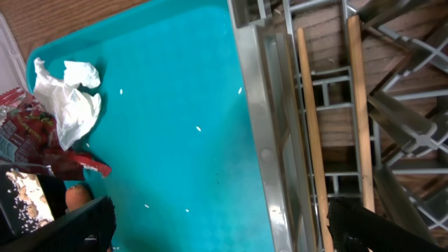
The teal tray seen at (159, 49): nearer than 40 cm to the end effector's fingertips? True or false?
True.

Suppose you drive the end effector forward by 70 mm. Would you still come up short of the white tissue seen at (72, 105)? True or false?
True.

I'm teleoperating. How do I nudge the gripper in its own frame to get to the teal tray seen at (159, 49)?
61 mm to the left, 47 mm up, 155 mm forward.

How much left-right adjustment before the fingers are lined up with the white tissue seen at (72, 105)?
162 mm to the left.

